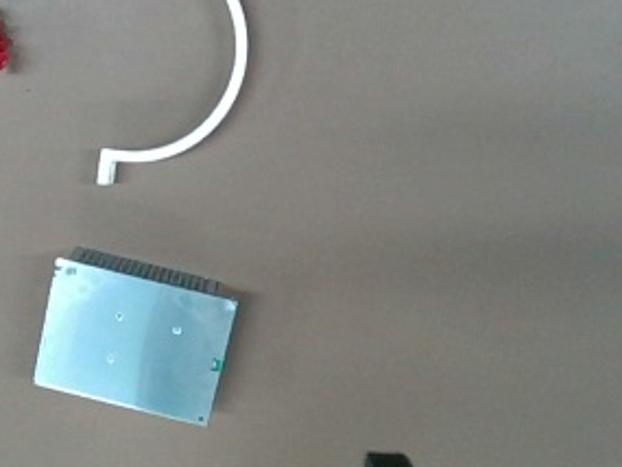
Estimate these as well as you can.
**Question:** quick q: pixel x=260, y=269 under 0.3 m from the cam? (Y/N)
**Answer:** N

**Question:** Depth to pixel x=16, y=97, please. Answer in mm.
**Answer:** Somewhere near 581 mm.

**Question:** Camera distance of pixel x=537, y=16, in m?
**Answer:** The depth is 0.595 m.

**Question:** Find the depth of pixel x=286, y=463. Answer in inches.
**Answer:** Depth: 26.0 in.

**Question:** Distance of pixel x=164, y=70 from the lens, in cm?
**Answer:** Maybe 58.4 cm.

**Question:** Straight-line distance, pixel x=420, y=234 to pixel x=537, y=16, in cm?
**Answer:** They're about 16.8 cm apart.

